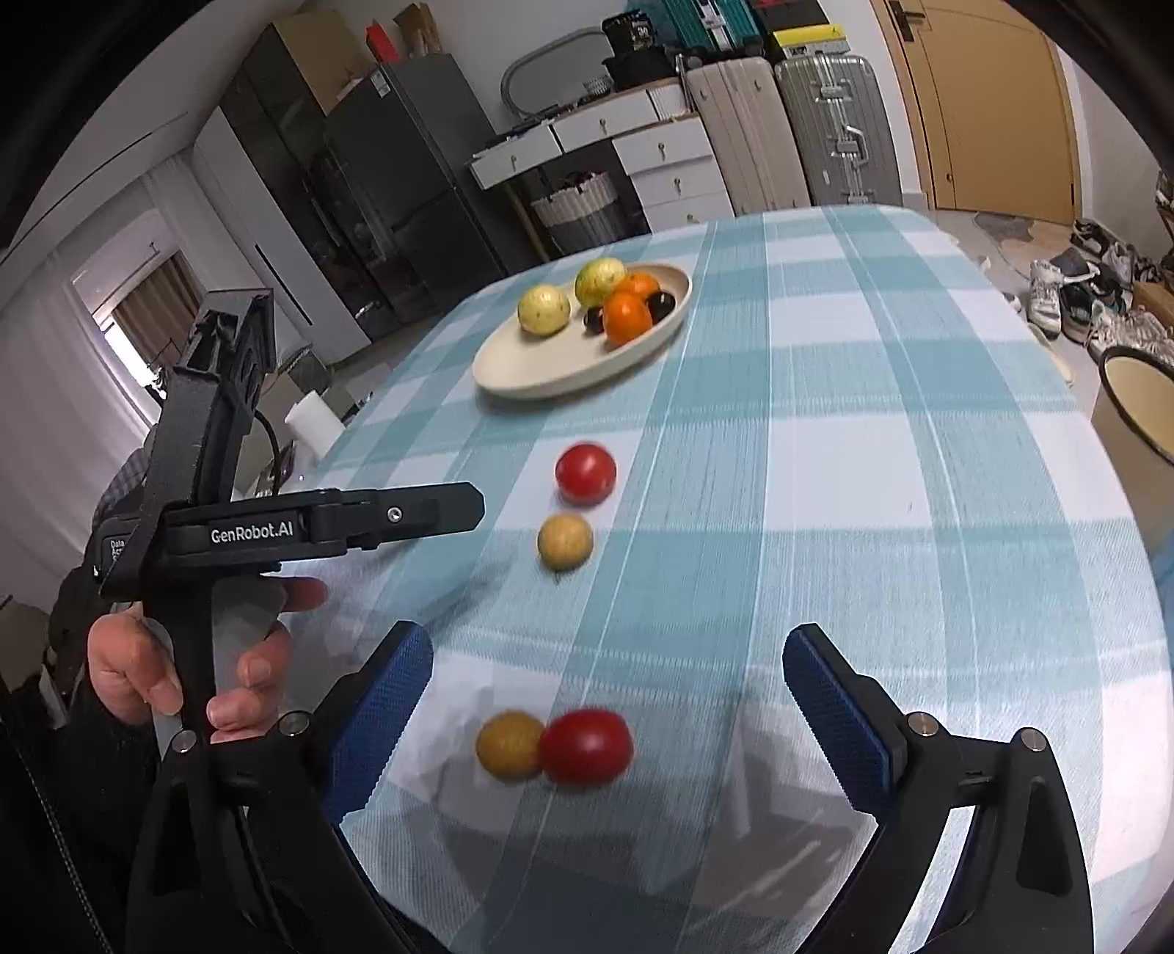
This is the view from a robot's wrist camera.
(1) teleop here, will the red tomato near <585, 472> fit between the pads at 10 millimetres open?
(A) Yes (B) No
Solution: (B)
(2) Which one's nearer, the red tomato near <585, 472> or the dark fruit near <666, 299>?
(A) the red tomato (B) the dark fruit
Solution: (A)
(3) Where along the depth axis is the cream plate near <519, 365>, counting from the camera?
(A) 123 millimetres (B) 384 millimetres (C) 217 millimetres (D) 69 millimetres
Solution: (B)
